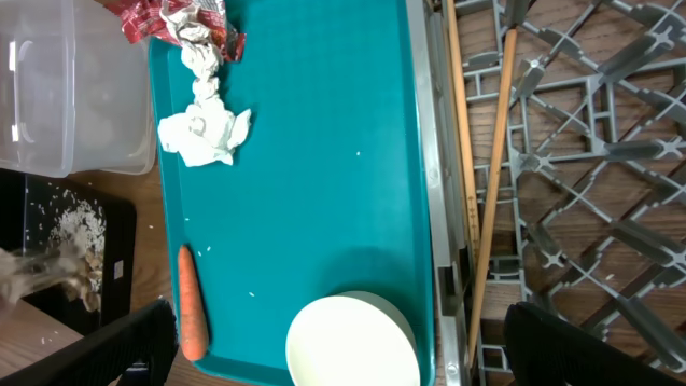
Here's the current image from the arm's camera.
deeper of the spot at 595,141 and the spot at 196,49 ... spot at 196,49
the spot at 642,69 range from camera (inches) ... 8.9
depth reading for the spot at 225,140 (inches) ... 13.8
